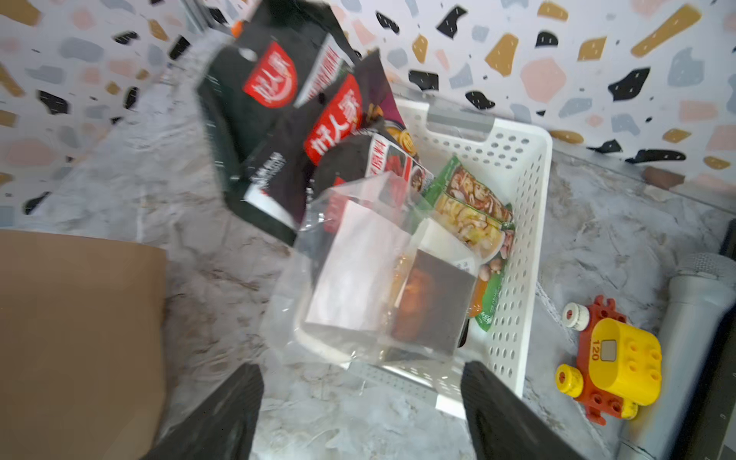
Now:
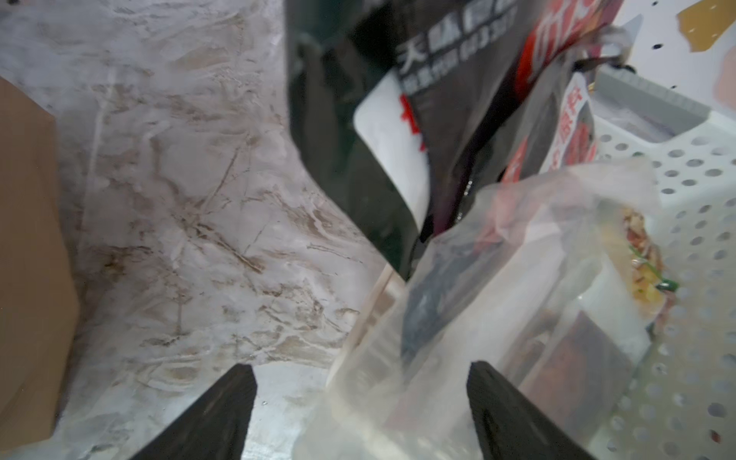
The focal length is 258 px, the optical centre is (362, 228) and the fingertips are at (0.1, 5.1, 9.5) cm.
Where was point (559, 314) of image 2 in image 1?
[406, 254]
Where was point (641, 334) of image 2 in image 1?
[473, 256]
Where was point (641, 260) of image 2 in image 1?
[486, 215]
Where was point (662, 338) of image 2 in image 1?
[509, 260]
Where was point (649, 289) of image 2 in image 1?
[492, 231]
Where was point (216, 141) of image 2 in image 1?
[215, 214]
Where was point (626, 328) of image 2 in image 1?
[456, 254]
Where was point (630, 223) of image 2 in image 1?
[474, 195]
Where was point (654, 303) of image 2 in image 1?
[498, 239]
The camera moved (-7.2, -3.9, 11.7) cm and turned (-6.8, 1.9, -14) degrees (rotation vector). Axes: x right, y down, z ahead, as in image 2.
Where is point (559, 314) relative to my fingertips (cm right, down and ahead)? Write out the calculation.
Match in image 1: (406, 254)
Lens distortion: small
With the camera's turn undone = (406, 254) rotated by (6.8, -1.9, 14) degrees = (393, 232)
Disparity in x = 393 − 559 = -166 px
Pixels from centre = 393 − 362 = 31 px
Depth = (focal length × move right − pixels from centre × move ahead) / disparity = (258 × (-7.2) − 31 × 11.7) / (-166) = (-1857.6 − 362.7) / (-166) = -2220.3 / (-166) = 13.4 cm
Right of the camera ≈ 10.3 cm
Down from the camera ≈ 4.2 cm
From the fingertips = (right, down, depth) − fingertips = (10.3, 4.2, 13.4) − (0.1, 5.1, 9.5) = (10.2, -0.9, 3.9) cm
Would closing now pinch that exact spot? no
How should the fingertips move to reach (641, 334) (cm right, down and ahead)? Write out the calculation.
Match in image 1: (473, 256)
Lens distortion: small
With the camera's turn undone = (473, 256) rotated by (6.8, -1.9, 14) degrees = (456, 250)
Disparity in x = 456 − 641 = -185 px
Pixels from centre = 456 − 362 = 94 px
Depth = (focal length × move right − pixels from centre × move ahead) / disparity = (258 × (-7.2) − 94 × 11.7) / (-185) = (-1857.6 − 1099.8) / (-185) = -2957.4 / (-185) = 16.0 cm
Right of the camera ≈ 17.4 cm
Down from the camera ≈ 6.1 cm
From the fingertips = (right, down, depth) − fingertips = (17.4, 6.1, 16.0) − (0.1, 5.1, 9.5) = (17.3, 1.0, 6.5) cm
Would closing now pinch that exact spot? no
